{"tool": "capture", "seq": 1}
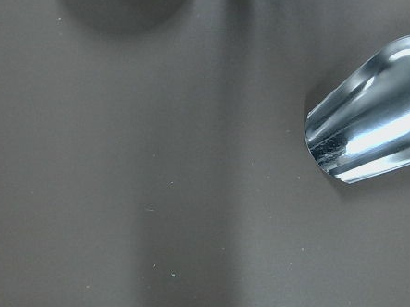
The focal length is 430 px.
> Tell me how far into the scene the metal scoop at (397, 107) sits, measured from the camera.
13.6 in.
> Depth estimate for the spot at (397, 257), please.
14.3 in.
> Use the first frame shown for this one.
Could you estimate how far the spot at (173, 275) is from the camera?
15.5 in.
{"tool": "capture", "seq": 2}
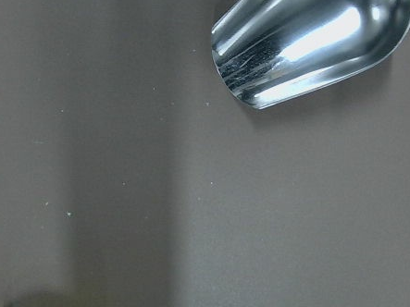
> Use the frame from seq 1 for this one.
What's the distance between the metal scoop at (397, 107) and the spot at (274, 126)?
4.2 in.
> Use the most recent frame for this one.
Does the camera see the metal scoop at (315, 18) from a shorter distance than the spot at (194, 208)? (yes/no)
Yes.
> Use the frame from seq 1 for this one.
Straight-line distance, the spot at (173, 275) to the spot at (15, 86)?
9.2 in.
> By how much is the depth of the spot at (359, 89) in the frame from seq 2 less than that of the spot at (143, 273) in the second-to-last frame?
2.8 in.
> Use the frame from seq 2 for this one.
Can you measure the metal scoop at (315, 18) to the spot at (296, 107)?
2.7 in.
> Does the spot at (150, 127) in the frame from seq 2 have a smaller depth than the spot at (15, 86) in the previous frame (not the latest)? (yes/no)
Yes.
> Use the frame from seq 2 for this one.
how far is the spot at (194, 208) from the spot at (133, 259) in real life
2.6 in.
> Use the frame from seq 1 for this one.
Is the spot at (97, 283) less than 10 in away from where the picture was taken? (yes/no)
No.
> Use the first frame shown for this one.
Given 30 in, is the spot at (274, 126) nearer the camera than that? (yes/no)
Yes.
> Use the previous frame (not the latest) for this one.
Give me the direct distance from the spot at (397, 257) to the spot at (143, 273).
8.9 in.
